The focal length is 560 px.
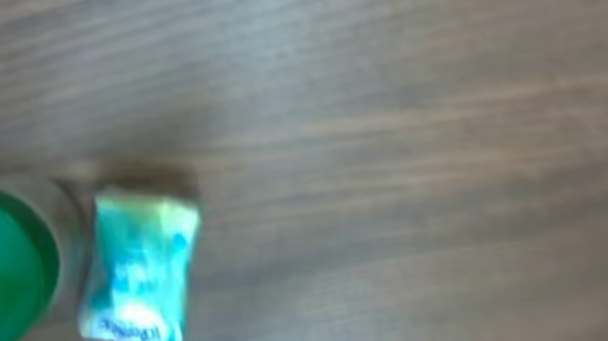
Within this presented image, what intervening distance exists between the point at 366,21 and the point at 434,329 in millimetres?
184

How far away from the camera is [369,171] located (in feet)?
1.037

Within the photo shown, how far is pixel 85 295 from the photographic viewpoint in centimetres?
27.0

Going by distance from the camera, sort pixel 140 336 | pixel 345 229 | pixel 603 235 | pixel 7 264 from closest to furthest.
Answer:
pixel 7 264 → pixel 140 336 → pixel 345 229 → pixel 603 235

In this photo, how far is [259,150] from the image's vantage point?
11.95 inches

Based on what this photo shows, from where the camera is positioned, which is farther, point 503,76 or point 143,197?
point 503,76

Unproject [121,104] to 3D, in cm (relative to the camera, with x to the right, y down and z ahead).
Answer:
(-9.3, -3.4, 28.9)

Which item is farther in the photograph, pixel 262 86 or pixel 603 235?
pixel 603 235

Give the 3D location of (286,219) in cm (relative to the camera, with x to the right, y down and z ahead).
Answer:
(-1.0, 2.7, 31.0)

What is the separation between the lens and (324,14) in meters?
0.303

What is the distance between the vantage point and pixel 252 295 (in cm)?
31.0

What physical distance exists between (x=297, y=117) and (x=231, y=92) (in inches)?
1.47

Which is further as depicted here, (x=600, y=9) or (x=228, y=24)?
(x=600, y=9)

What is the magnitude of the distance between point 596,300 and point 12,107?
36.0cm

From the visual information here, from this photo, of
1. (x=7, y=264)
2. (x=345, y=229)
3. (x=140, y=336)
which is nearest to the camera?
(x=7, y=264)

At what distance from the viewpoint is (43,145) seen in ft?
0.929

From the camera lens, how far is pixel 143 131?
292 millimetres

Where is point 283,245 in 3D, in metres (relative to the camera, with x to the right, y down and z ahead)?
(-0.012, 0.042, 0.311)

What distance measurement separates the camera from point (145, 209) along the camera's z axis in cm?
26.6

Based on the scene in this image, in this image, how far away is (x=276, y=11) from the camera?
0.980 ft

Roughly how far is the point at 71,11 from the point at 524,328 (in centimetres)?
31.6

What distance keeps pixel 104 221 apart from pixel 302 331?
0.420ft

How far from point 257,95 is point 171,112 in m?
0.046
